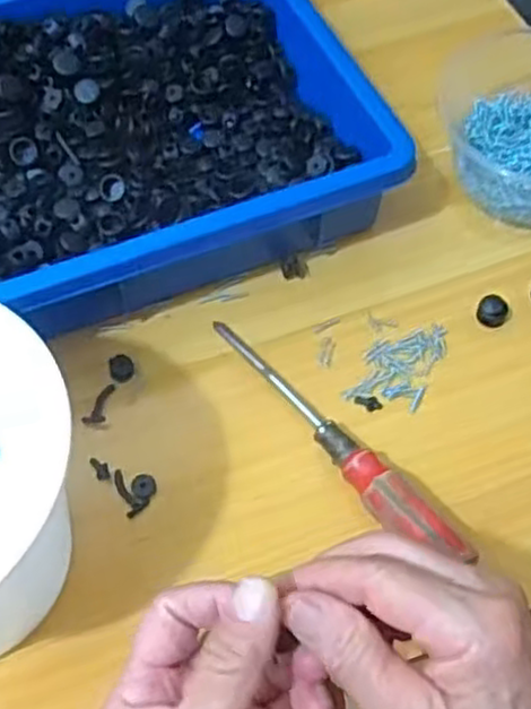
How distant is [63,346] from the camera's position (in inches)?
19.14

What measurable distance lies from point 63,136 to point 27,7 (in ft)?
0.328

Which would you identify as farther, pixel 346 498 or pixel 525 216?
pixel 525 216

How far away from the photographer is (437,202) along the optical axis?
547 millimetres

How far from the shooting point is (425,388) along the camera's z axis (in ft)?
1.523

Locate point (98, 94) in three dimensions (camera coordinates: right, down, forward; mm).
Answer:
(-105, -163, 540)

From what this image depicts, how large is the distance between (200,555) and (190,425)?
0.251 feet

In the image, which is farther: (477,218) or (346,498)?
(477,218)

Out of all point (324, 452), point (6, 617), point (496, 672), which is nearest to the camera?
point (496, 672)

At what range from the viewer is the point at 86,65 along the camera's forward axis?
542 mm

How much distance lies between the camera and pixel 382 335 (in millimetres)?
484

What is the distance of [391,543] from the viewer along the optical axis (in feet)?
0.972

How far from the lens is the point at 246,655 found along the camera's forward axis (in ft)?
0.856

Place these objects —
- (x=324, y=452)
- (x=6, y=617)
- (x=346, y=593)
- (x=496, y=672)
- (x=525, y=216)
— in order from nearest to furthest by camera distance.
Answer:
(x=496, y=672) → (x=346, y=593) → (x=6, y=617) → (x=324, y=452) → (x=525, y=216)

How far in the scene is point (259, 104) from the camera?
1.890 ft

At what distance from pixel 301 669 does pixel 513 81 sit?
1.533 feet

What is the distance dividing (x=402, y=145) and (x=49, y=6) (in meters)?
0.262

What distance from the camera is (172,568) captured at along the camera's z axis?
40.5 centimetres

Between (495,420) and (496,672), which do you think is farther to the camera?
(495,420)

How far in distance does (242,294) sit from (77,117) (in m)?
0.156

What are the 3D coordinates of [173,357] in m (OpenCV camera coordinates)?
(-0.053, 0.002, 0.477)

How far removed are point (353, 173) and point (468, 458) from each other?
0.172 metres

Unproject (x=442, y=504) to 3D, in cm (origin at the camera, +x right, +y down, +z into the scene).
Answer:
(9.3, 7.9, 42.7)
